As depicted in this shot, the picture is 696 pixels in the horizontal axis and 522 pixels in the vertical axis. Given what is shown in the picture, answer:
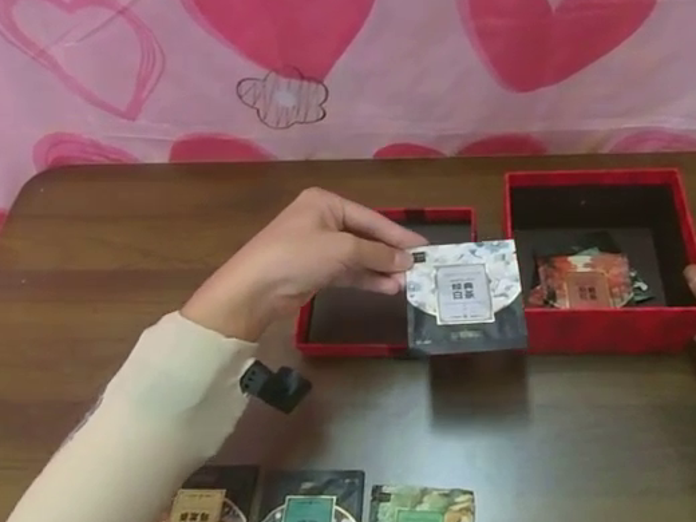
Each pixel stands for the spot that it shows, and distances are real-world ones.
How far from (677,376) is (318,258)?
32.5 cm

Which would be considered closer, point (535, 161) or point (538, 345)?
point (538, 345)

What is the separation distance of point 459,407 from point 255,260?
0.24m

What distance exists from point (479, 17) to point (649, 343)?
322 mm

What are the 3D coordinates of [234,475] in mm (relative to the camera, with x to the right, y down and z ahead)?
(-87, 186, 509)

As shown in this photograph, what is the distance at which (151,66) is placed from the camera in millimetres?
590

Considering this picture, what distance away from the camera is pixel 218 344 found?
370mm

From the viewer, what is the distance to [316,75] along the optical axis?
0.57 m

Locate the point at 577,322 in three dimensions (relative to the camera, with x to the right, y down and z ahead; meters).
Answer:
(0.174, 0.053, 0.457)

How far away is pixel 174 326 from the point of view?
1.236 feet

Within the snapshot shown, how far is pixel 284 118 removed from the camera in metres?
0.63

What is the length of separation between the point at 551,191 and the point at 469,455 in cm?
26.2

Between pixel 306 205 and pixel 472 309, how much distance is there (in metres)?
0.14

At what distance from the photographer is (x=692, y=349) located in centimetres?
49.3

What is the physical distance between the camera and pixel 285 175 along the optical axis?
2.346ft

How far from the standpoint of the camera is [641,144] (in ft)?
2.00

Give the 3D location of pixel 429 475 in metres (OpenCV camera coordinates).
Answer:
(0.064, 0.185, 0.484)

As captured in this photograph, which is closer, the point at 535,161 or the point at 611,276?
the point at 611,276

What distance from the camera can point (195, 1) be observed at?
1.683 ft

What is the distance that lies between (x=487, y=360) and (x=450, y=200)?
25.9 cm
